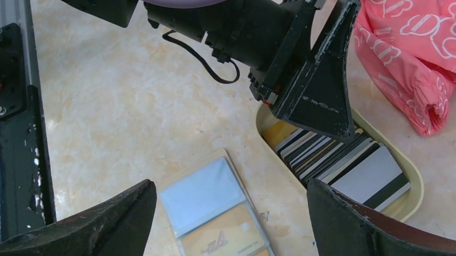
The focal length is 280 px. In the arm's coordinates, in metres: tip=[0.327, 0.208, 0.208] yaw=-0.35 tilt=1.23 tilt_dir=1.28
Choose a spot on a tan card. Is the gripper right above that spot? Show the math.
Tan card: pixel (220, 243)
Where the gripper would land: (260, 221)
Gap right in the image ≈ -0.045 m
Gap up in the image ≈ -0.023 m
Image right, in the arm's axes = (cos(yaw), sin(yaw)) = (cos(-0.35), sin(-0.35)) = (0.939, -0.343)
Image up, in the arm's axes = (-sin(yaw), cos(yaw)) = (0.343, 0.939)
Move = gap right * image right + gap up * image up = -0.045 * (0.939, -0.343) + (-0.023) * (0.343, 0.939) = (-0.050, -0.006) m
Target = tip + move = (0.327, 0.208) + (-0.050, -0.006) = (0.277, 0.202) m
Distance to move = sqrt((-0.050)^2 + (-0.006)^2) = 0.050 m
Lined up (within 0.02 m)? 0.050 >= 0.02, so no
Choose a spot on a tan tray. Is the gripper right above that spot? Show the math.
Tan tray: pixel (402, 207)
Where the gripper would land: (260, 221)
Gap right in the image ≈ 0.147 m
Gap up in the image ≈ 0.010 m
Image right, in the arm's axes = (cos(yaw), sin(yaw)) = (cos(-0.35), sin(-0.35)) = (0.939, -0.343)
Image up, in the arm's axes = (-sin(yaw), cos(yaw)) = (0.343, 0.939)
Move = gap right * image right + gap up * image up = 0.147 * (0.939, -0.343) + 0.010 * (0.343, 0.939) = (0.141, -0.041) m
Target = tip + move = (0.327, 0.208) + (0.141, -0.041) = (0.468, 0.167) m
Distance to move = sqrt(0.141^2 + (-0.041)^2) = 0.147 m
Lined up (within 0.02 m)? 0.147 >= 0.02, so no
